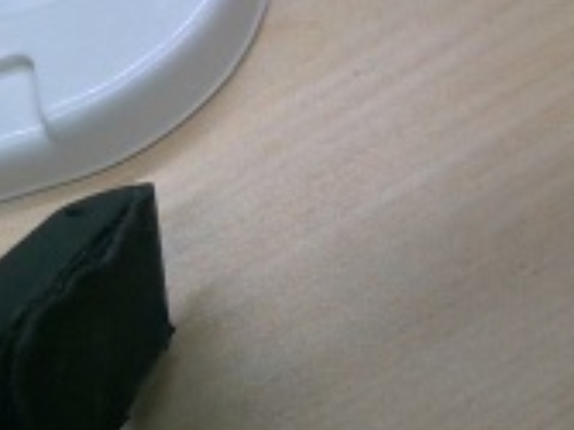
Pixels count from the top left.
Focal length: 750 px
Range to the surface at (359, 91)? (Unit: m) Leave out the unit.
0.122
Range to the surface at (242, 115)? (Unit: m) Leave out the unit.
0.123
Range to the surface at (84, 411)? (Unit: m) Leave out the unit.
0.075
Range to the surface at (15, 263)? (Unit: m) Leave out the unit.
0.077
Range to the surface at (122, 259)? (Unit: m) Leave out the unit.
0.083
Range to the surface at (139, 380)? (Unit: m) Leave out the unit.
0.089
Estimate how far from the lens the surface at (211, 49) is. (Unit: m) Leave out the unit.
0.119
